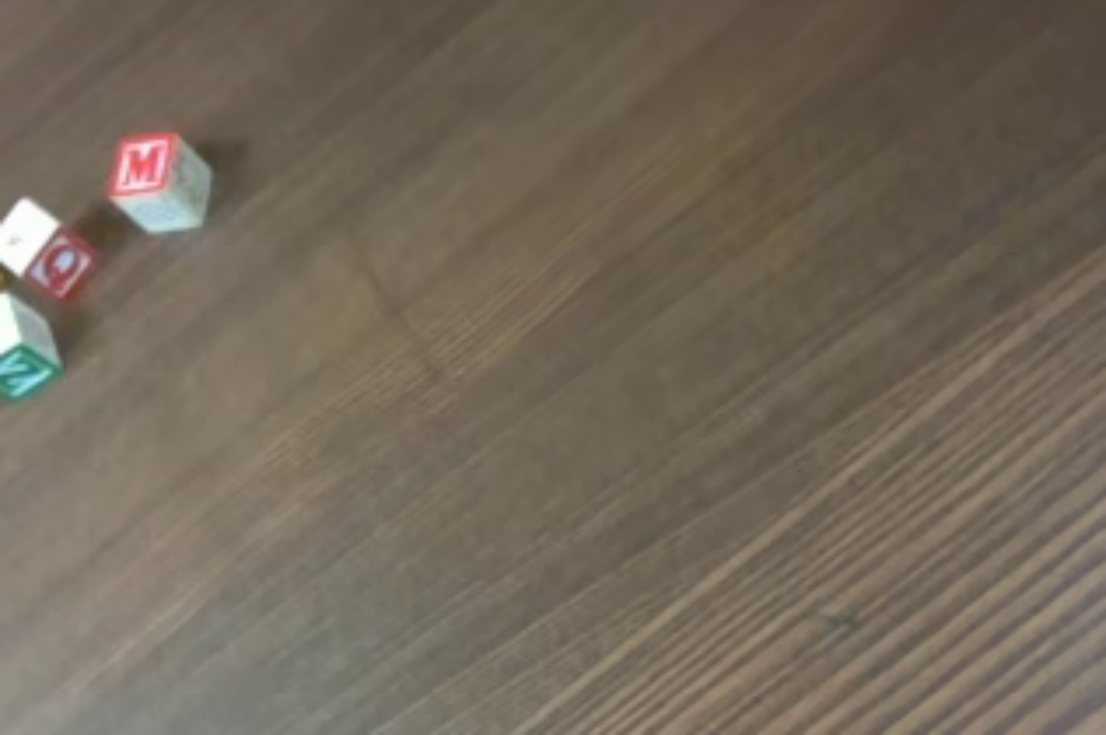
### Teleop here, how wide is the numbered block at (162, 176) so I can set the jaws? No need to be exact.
approximately 41 millimetres

